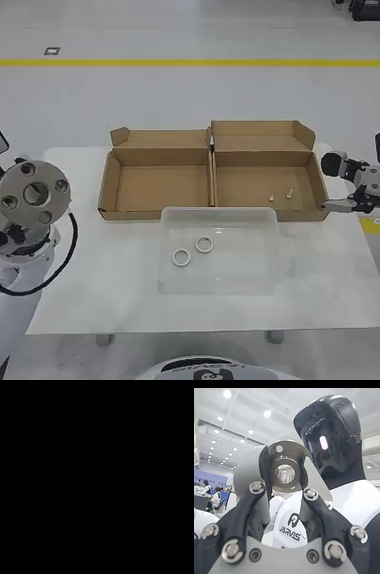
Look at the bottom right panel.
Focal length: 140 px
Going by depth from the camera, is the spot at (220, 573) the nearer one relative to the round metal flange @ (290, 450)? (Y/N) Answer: Y
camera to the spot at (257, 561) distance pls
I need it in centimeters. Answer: approximately 6.4 centimeters
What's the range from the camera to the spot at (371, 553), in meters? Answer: approximately 0.240 meters
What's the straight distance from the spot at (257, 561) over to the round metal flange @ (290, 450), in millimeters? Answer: approximately 92 millimeters
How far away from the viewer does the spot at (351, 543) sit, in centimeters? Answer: approximately 7.4 centimeters
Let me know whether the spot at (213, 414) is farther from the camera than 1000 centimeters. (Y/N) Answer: N
